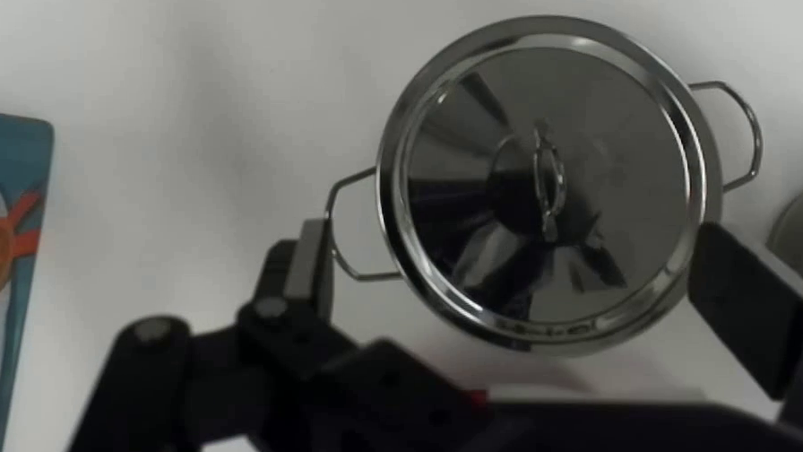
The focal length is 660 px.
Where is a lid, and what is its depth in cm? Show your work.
Position in the image: (601, 145)
Endpoints: (477, 337), (615, 30)
Size in pixels = √((615 − 477)² + (337 − 30)²) = 337 px
Real size ≈ 9.7 cm
Depth = focal length × real size ÷ size in pixels = 660 × 9.7 ÷ 337 = 19.0 cm
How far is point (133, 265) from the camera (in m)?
0.262
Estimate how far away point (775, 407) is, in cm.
25.3
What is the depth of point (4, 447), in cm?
26.3
